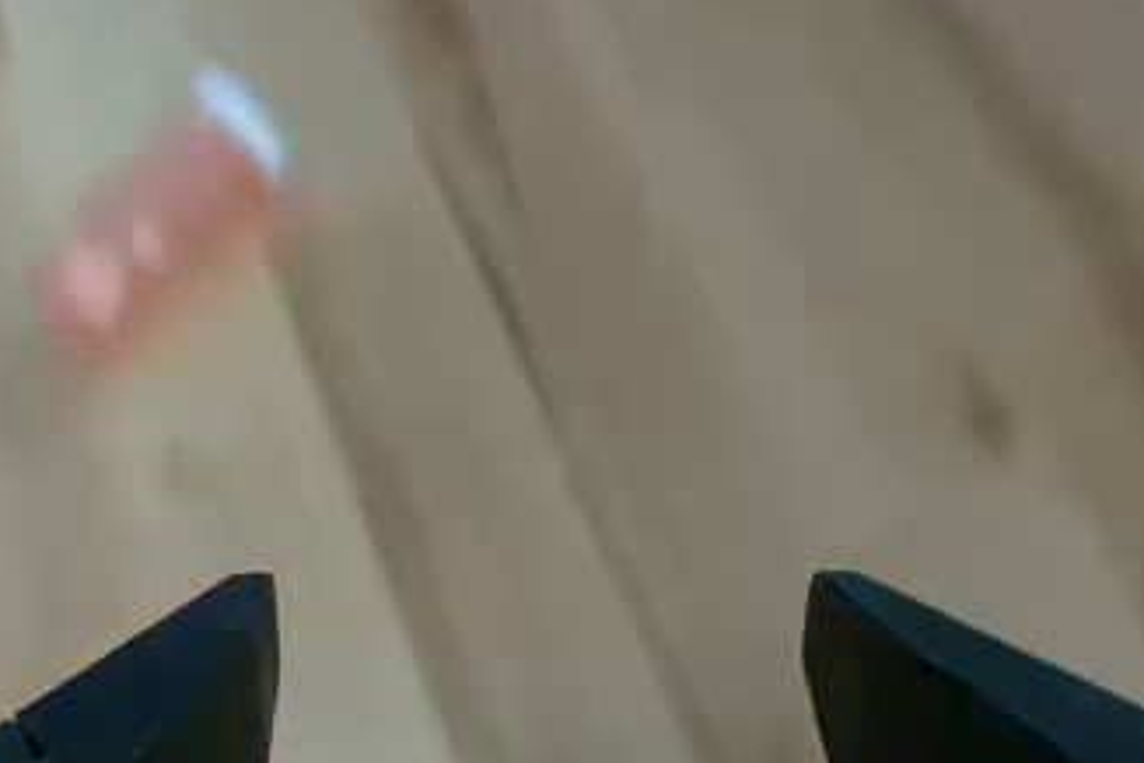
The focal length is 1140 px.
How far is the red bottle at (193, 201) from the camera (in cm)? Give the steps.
Actual size ≈ 7.0 cm
Edge pixels: (68, 351), (269, 113)
Apparent size = √((269 − 68)² + (351 − 113)²) = 312 px
Depth = focal length × actual size / apparent size = 1140 × 7.0 / 312 = 25.6 cm
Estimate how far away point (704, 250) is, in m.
0.248
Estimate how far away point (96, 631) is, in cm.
23.2
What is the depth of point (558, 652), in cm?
22.0
